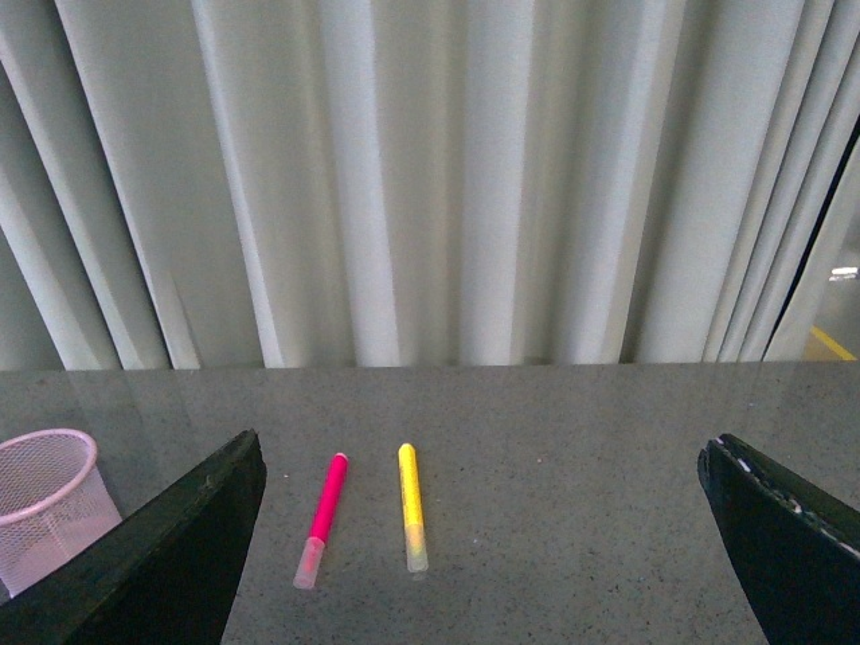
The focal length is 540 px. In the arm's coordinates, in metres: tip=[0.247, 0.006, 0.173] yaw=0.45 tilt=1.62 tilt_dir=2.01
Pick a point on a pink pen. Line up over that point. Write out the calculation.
Pink pen: pixel (317, 536)
Spot straight below the gripper: below the image
Error right in the image: about -0.106 m
Error up in the image: about 0.228 m
Image right, in the arm's axes = (cos(yaw), sin(yaw)) = (cos(0.45), sin(0.45)) = (0.900, 0.435)
Image up, in the arm's axes = (-sin(yaw), cos(yaw)) = (-0.435, 0.900)
Move = error right * image right + error up * image up = -0.106 * (0.900, 0.435) + 0.228 * (-0.435, 0.900) = (-0.195, 0.159) m
Goal = tip + move = (0.247, 0.006) + (-0.195, 0.159) = (0.052, 0.165) m
Distance to move = sqrt((-0.195)^2 + 0.159^2) = 0.252 m
Lined up already (within 0.02 m)? 0.252 >= 0.02, so no
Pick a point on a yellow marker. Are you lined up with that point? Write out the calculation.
Yellow marker: pixel (413, 518)
Spot straight below the gripper: below the image
Error right in the image: about -0.029 m
Error up in the image: about 0.243 m
Image right, in the arm's axes = (cos(yaw), sin(yaw)) = (cos(0.45), sin(0.45)) = (0.900, 0.435)
Image up, in the arm's axes = (-sin(yaw), cos(yaw)) = (-0.435, 0.900)
Move = error right * image right + error up * image up = -0.029 * (0.900, 0.435) + 0.243 * (-0.435, 0.900) = (-0.132, 0.206) m
Goal = tip + move = (0.247, 0.006) + (-0.132, 0.206) = (0.115, 0.212) m
Distance to move = sqrt((-0.132)^2 + 0.206^2) = 0.245 m
Lined up (within 0.02 m)? 0.245 >= 0.02, so no
